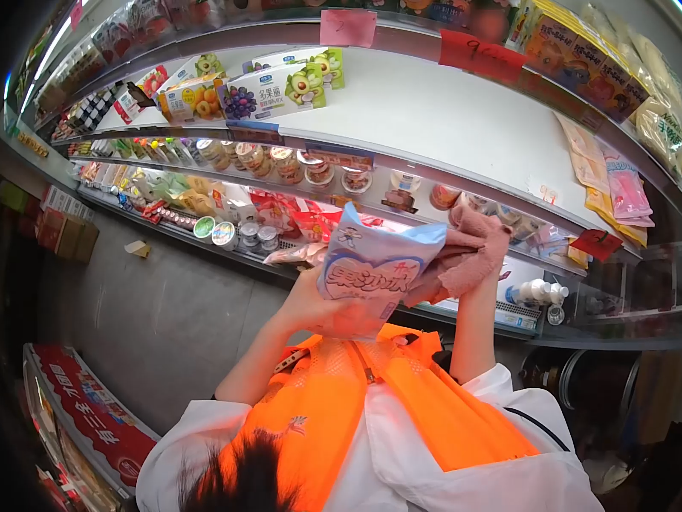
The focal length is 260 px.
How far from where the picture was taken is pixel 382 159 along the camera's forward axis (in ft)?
1.69

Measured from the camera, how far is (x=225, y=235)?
1.01 m

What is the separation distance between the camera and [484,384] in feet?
0.96

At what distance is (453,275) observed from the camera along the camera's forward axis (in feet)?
1.01

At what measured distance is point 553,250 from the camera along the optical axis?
2.280 feet

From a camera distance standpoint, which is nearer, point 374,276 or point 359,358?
point 374,276

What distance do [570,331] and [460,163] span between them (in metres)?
1.01

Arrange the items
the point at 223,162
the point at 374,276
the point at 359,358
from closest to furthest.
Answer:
the point at 374,276 → the point at 359,358 → the point at 223,162

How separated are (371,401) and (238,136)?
0.63 metres

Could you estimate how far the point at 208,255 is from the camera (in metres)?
1.37

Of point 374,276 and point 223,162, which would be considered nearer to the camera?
point 374,276

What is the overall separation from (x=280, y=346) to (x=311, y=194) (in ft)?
1.88

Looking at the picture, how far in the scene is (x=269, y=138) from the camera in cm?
55.5

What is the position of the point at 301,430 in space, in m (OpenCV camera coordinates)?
(-0.040, 0.156, 0.197)

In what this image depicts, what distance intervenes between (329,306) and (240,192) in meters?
0.99

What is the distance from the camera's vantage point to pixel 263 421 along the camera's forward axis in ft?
0.76

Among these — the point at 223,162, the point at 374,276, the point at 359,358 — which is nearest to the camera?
the point at 374,276

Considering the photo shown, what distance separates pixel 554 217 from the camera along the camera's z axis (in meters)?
0.46

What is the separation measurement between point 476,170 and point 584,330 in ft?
3.26

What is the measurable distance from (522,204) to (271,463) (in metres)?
0.63

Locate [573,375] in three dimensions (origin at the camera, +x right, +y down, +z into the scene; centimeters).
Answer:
(104.4, 56.1, 74.6)

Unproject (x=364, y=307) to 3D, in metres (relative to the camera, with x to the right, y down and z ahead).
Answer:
(0.034, 0.075, 0.375)
